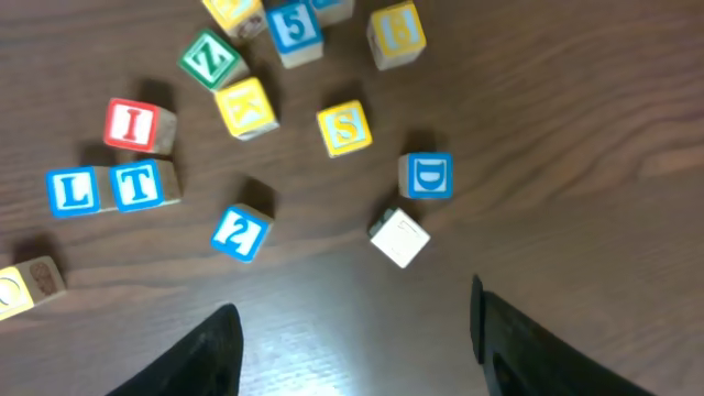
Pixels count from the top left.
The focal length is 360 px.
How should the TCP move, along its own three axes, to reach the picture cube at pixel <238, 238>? left: 7.5 centimetres; down: 5.3 centimetres; forward: 13.3 centimetres
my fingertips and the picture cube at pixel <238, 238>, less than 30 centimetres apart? yes
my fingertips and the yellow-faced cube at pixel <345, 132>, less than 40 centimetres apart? yes
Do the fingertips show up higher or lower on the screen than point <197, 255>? lower
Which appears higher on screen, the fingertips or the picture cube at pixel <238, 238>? the picture cube at pixel <238, 238>
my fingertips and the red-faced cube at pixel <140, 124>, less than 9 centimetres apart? no
